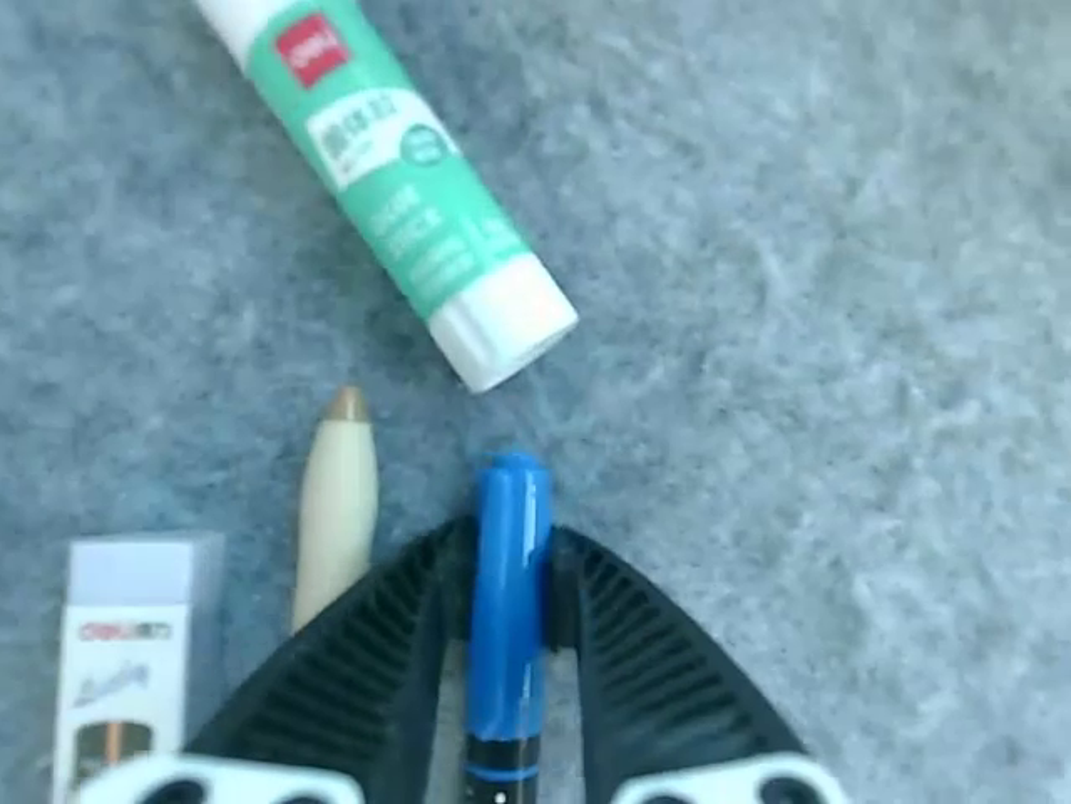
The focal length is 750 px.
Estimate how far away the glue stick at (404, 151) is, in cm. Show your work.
True size: about 2.0 cm
Endpoints: (337, 200), (442, 125)
Apparent size = sqrt((442 - 337)^2 + (200 - 125)^2) = 129 px
Depth = focal length * true size / apparent size = 750 * 2.0 / 129 = 11.6 cm
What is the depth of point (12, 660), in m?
0.111
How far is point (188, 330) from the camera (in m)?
0.119
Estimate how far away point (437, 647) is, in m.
0.105
